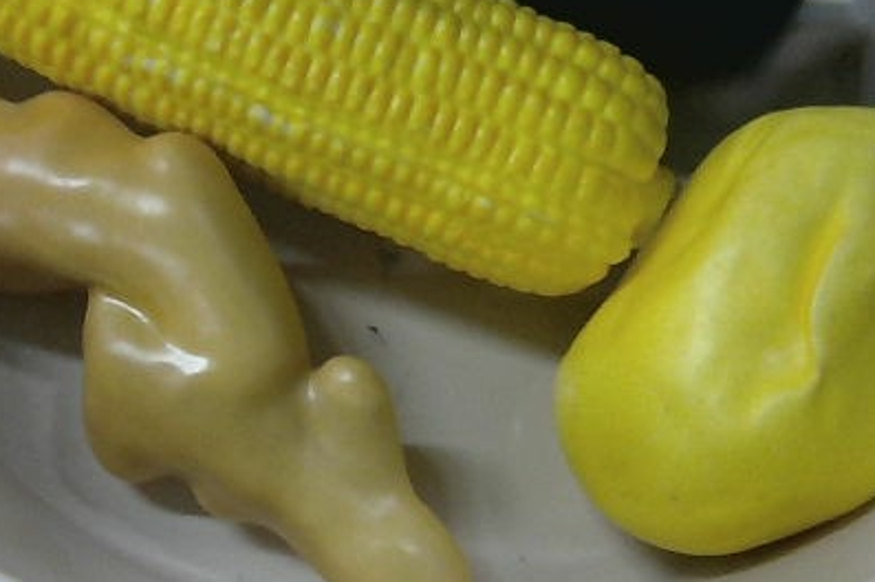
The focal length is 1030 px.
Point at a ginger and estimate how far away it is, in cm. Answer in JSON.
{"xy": [38, 195], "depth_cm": 18.3}
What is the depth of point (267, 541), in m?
0.193
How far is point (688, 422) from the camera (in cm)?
16.5
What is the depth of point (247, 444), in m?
0.177
